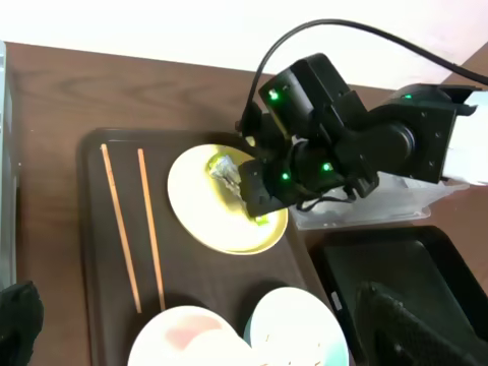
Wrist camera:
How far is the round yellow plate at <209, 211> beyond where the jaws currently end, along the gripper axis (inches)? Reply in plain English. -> Counting only the direction the gripper points, the round yellow plate at <209, 211> is ahead of the jaw tips by 13.0 inches.
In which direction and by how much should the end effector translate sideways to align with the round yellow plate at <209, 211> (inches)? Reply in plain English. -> The left-right offset of the round yellow plate at <209, 211> with respect to the end effector is 0.8 inches right.
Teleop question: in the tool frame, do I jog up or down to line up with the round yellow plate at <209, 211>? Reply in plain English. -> To aim directly at the round yellow plate at <209, 211>, the end effector must shift, in its own frame, down.
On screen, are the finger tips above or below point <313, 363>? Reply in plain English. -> In the image, the finger tips are above point <313, 363>.
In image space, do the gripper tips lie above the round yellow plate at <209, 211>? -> No.
